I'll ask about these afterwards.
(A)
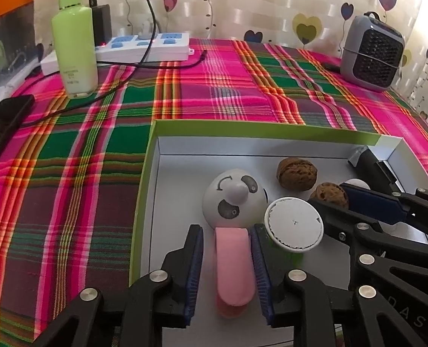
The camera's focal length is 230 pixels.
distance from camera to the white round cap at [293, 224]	114 mm
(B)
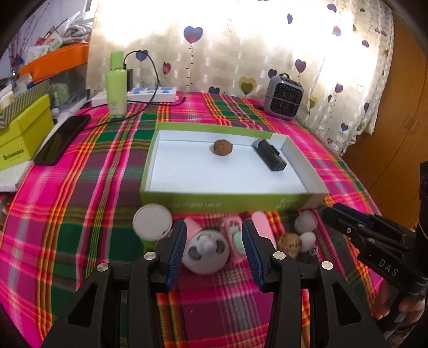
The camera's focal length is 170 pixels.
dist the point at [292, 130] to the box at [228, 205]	360 mm
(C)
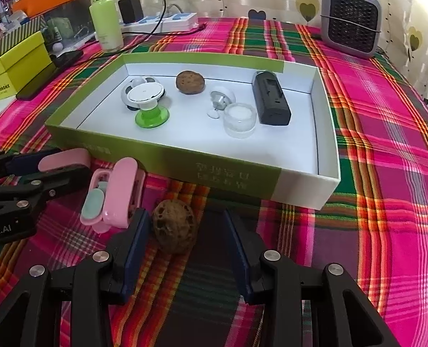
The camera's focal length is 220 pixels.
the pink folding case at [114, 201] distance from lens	124 mm
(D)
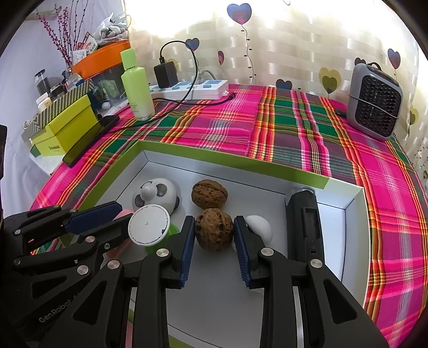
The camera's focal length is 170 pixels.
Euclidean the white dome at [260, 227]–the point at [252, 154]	104 mm
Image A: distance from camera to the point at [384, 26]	248 mm
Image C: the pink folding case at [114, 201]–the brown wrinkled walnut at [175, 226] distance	42 mm
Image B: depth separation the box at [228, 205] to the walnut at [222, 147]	73 mm
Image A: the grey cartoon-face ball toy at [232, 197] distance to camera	135 mm
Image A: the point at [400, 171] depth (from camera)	183 mm
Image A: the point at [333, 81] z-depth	329 mm
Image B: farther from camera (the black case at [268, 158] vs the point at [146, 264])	The black case at [268, 158]
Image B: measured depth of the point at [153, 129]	284 mm
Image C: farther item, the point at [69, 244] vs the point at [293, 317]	The point at [69, 244]
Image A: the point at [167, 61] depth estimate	309 mm
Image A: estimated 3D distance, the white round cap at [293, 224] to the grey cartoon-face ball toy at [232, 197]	39 mm
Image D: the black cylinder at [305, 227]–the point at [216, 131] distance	176 mm
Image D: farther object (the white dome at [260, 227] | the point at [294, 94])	The point at [294, 94]
